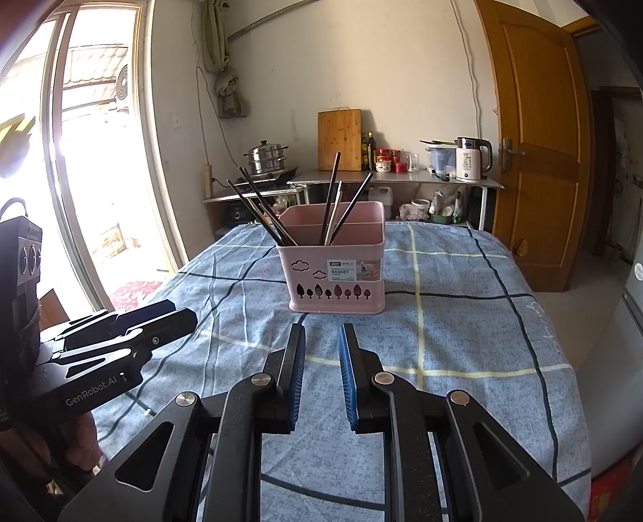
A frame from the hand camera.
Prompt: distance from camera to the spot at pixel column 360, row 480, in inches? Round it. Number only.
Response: 6

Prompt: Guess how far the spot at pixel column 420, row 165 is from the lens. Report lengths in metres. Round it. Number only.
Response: 1.47

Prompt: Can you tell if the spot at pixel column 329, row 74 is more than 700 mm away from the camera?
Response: Yep.

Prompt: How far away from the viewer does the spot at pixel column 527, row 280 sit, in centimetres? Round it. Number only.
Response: 126

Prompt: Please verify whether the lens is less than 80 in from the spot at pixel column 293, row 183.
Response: Yep.

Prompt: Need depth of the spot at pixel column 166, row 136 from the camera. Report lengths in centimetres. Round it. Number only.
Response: 115

